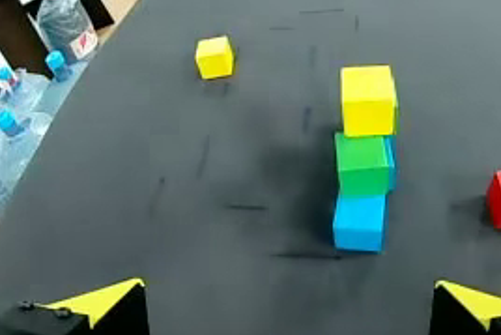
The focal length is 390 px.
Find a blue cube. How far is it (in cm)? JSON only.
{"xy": [357, 227], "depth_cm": 23.2}
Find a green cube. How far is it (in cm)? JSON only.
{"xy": [363, 158], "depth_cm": 22.7}
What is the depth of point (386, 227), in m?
0.260
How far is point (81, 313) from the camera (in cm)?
7.9
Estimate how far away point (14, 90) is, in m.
1.132
